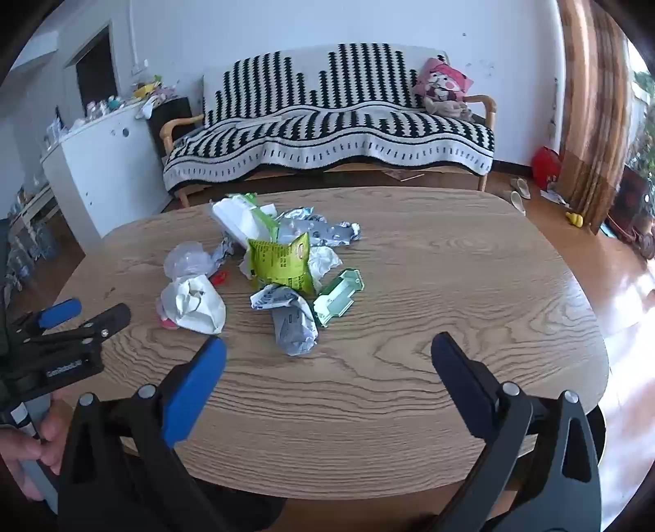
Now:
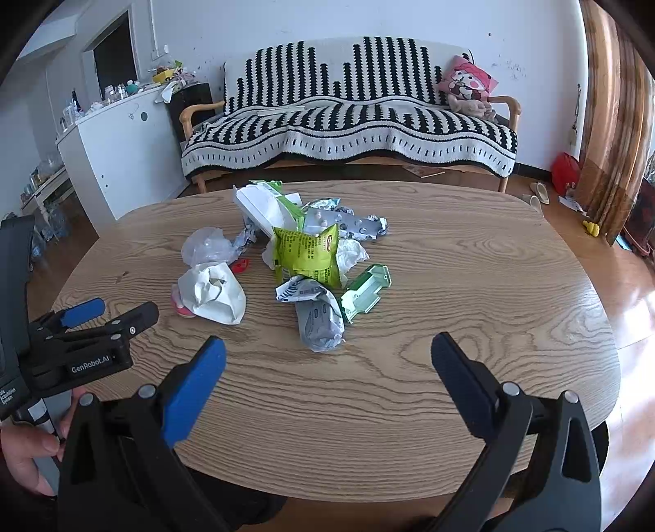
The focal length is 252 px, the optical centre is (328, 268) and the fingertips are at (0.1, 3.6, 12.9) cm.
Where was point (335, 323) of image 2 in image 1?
[307, 327]
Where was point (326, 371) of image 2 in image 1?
[303, 373]
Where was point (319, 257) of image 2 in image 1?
[292, 265]
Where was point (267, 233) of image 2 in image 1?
[243, 244]
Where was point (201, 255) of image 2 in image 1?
[181, 269]
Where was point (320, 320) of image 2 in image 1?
[294, 325]
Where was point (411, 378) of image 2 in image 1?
[387, 377]
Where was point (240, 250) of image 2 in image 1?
[219, 262]
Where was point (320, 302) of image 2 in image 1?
[293, 308]
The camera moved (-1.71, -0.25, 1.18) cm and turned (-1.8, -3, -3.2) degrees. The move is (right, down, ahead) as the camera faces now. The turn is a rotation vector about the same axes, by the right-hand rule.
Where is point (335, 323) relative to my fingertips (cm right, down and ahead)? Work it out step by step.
In image 1: (307, 327)
Lens distortion: small
With the camera's turn undone = (307, 327) rotated by (1.8, 3, 3.2) degrees = (317, 318)
Disparity in x = 317 − 335 = -18 px
Pixels from centre = 317 − 328 = -11 px
Depth = (focal length × move right − pixels from centre × move ahead) ÷ disparity = (252 × (-1.71) − (-11) × 1.18) ÷ (-18) = (-430.92 − (-12.98)) ÷ (-18) = -417.94 ÷ (-18) = 23.2 cm
Right of the camera = (x − centre x) × depth ÷ focal length = (335 − 328) × 23.2 ÷ 252 = 0.6 cm
Down from the camera = (y − centre y) × depth ÷ focal length = (323 − 268) × 23.2 ÷ 252 = 5.1 cm
Offset = (right, down, depth) − fingertips = (0.6, 5.1, 23.2) − (0.1, 3.6, 12.9) = (0.5, 1.5, 10.3) cm
Between the fingers? no
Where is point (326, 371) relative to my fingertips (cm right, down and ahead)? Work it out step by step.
In image 1: (303, 373)
Lens distortion: too large to triangulate
Depth by eye ≈ 24.0 cm
Right of the camera ≈ -0.2 cm
Down from the camera ≈ 10.5 cm
Offset = (right, down, depth) − fingertips = (-0.2, 10.5, 24.0) − (0.1, 3.6, 12.9) = (-0.3, 6.9, 11.1) cm
Between the fingers? no
